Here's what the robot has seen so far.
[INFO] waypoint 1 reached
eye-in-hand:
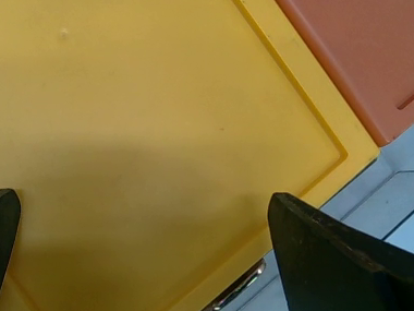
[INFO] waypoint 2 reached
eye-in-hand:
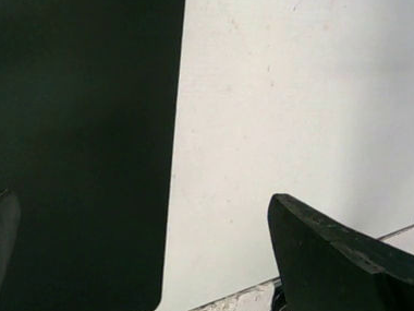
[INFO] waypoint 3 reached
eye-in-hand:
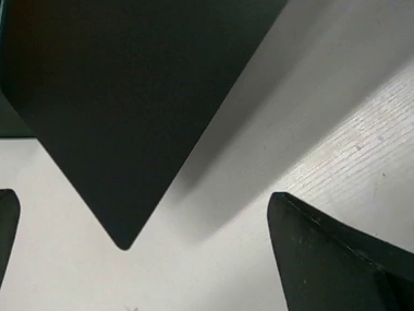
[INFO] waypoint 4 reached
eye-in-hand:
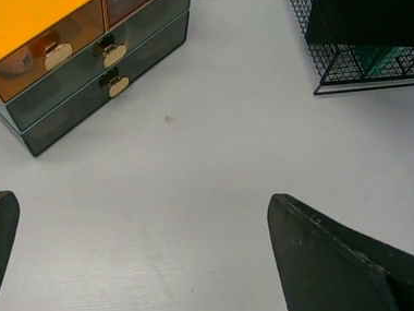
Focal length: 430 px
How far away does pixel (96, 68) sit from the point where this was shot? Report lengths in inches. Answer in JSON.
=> {"answer_in": 23}
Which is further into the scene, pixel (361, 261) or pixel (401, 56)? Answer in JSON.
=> {"answer": "pixel (401, 56)"}
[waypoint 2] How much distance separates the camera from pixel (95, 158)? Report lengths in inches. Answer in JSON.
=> {"answer_in": 11}
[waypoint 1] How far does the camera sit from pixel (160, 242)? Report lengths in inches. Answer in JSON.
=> {"answer_in": 6}
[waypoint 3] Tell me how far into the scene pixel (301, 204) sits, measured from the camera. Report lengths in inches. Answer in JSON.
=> {"answer_in": 5}
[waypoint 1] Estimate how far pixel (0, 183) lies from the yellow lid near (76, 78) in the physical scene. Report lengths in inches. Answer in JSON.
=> {"answer_in": 2}
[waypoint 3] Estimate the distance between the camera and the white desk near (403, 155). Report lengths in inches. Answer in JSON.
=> {"answer_in": 13}
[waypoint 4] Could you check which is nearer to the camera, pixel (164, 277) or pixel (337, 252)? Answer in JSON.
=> {"answer": "pixel (337, 252)"}
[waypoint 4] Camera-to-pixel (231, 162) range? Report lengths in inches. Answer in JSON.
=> {"answer_in": 26}
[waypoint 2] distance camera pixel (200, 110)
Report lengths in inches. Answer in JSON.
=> {"answer_in": 14}
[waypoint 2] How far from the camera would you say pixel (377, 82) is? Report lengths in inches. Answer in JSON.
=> {"answer_in": 20}
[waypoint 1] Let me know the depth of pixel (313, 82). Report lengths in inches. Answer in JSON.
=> {"answer_in": 7}
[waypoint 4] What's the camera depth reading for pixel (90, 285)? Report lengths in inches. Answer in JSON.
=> {"answer_in": 22}
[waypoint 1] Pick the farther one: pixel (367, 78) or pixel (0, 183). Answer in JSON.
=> {"answer": "pixel (367, 78)"}
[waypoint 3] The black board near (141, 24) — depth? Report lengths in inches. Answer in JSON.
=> {"answer_in": 10}
